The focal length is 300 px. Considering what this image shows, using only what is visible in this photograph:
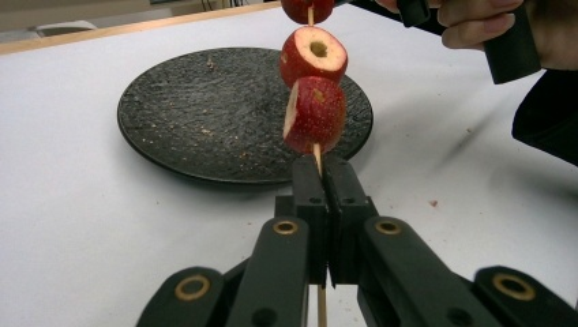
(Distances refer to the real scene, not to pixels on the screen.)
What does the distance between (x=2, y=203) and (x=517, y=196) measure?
35.5cm

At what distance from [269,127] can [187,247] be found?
4.67 inches

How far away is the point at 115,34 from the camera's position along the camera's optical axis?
38.5 centimetres

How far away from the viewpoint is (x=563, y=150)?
0.648ft

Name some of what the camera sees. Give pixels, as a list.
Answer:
- skewer (316, 158)

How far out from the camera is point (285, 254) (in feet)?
0.20

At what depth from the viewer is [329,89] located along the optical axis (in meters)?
0.12

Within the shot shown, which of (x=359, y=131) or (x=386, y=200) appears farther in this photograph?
(x=359, y=131)

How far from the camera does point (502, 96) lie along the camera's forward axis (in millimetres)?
348

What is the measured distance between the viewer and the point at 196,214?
0.618ft

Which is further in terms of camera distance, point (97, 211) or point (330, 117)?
point (97, 211)

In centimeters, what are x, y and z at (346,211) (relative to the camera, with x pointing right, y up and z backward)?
(1.5, -1.2, -7.6)

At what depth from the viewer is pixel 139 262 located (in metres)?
0.16

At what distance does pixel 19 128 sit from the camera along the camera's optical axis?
235 mm

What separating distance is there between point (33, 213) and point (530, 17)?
1.061 ft

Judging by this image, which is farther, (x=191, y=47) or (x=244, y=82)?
(x=191, y=47)

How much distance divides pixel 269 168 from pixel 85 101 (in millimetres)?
195

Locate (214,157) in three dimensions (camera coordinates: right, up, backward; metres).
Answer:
(-0.053, 0.005, -0.209)
